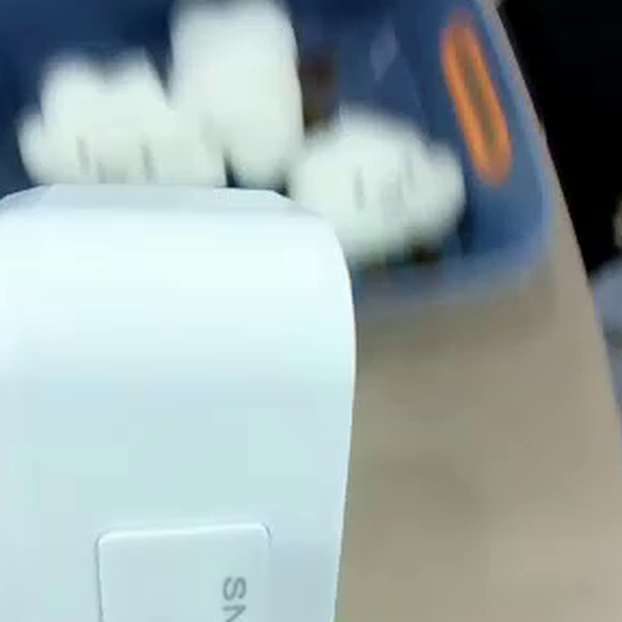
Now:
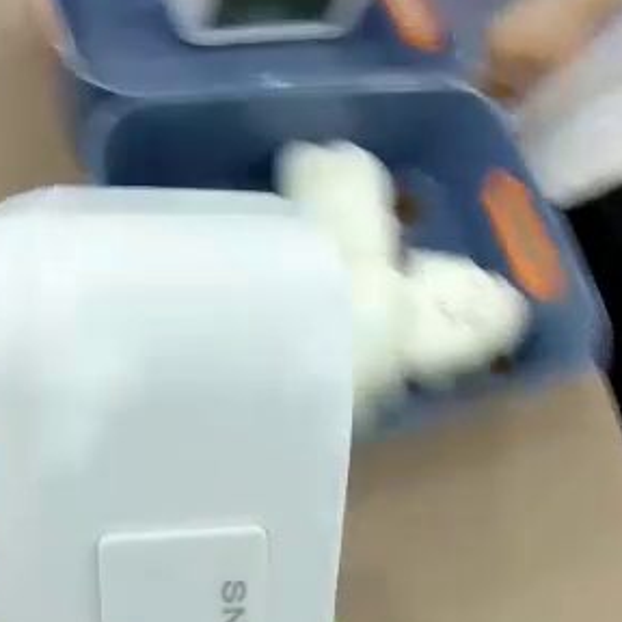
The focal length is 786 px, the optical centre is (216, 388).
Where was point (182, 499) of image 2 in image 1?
moved
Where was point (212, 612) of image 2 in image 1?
moved
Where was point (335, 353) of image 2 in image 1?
moved
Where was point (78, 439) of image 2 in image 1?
moved
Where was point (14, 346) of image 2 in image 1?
moved
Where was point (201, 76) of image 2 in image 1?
out of view
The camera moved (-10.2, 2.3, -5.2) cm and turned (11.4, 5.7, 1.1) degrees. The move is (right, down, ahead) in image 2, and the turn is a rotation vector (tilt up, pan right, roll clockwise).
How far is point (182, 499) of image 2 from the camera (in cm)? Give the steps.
In image 1: it moved, so can't triangulate
Depth: about 8.7 cm
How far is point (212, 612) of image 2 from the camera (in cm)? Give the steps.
In image 1: it moved, so can't triangulate
Depth: about 9.2 cm
